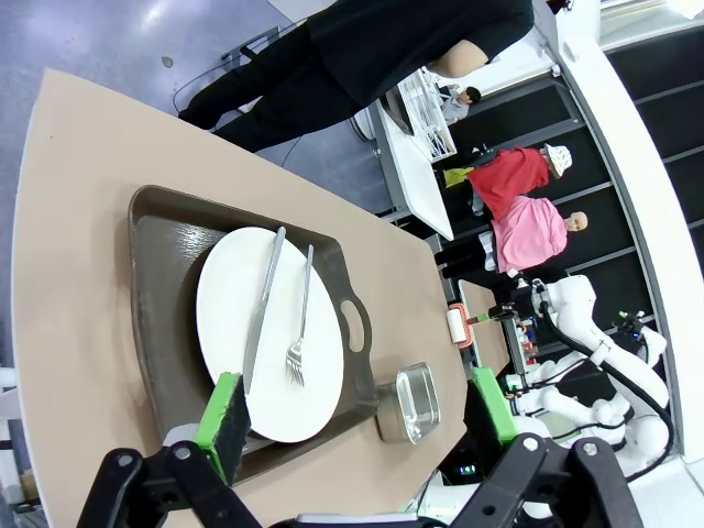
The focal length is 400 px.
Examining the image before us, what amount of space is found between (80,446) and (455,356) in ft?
3.549

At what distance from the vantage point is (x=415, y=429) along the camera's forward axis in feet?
2.291

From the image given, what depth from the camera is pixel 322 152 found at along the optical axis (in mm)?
2694

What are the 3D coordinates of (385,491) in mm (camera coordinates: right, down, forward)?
(56, 362, 584)

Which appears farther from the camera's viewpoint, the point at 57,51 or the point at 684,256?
the point at 684,256

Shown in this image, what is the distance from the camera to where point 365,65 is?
3.396 ft

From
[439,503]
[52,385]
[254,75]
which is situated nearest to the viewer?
[52,385]

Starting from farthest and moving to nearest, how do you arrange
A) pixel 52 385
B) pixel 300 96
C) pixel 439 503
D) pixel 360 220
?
pixel 300 96
pixel 439 503
pixel 360 220
pixel 52 385

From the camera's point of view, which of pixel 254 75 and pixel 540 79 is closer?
pixel 254 75

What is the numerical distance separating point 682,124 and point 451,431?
4048mm

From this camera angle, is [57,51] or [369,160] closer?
[57,51]

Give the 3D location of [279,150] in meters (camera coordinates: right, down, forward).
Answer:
(-0.412, -0.695, 2.223)

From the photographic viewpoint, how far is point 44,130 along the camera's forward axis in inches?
10.54

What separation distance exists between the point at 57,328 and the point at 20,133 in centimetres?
120.6

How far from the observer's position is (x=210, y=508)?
7.6 cm

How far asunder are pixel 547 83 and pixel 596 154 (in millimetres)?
961

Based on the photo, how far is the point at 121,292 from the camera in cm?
31.3

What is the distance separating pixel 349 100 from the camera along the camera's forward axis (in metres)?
1.131

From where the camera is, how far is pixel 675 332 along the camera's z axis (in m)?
2.811

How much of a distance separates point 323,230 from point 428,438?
49.3 cm

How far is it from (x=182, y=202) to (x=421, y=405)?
0.602m

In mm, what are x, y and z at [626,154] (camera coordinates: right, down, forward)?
(2694, -1130, 3144)

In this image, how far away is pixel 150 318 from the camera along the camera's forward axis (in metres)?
0.331
